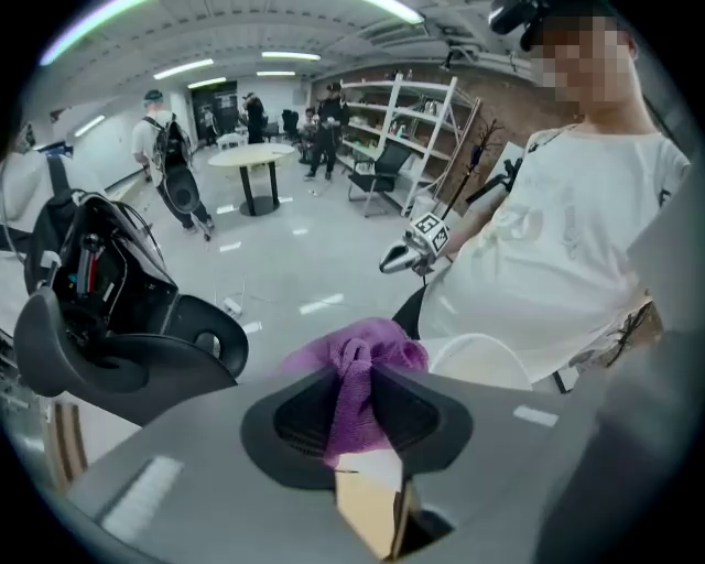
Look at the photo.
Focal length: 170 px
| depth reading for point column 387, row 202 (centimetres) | 271 |
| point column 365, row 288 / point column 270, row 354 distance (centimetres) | 96 |
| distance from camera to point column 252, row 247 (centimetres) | 158 |
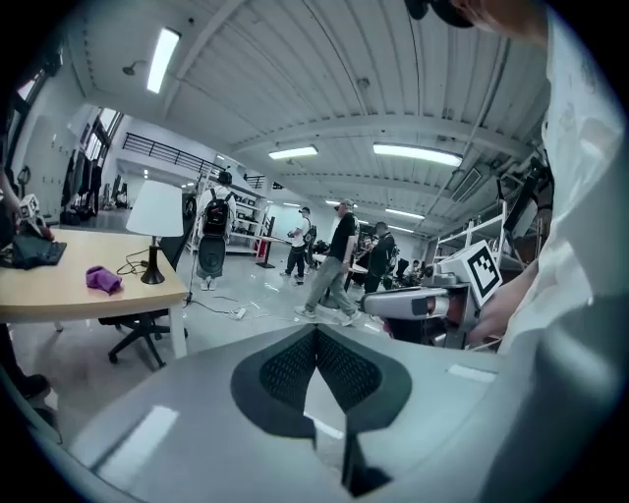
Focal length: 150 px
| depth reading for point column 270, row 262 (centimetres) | 417 |
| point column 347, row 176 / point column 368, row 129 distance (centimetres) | 201 |
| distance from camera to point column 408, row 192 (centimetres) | 337 |
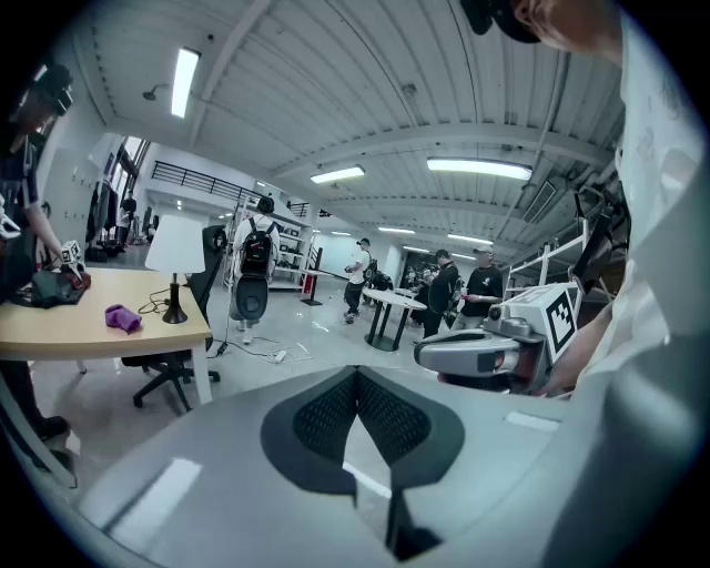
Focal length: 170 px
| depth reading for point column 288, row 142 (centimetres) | 225 |
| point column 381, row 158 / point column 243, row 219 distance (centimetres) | 278 |
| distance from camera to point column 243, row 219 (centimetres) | 285 |
